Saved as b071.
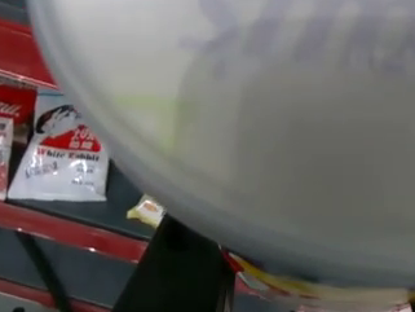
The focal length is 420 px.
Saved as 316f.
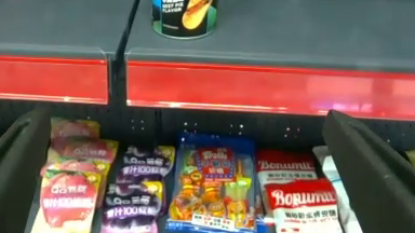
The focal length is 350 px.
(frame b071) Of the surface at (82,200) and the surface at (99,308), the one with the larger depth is the surface at (99,308).
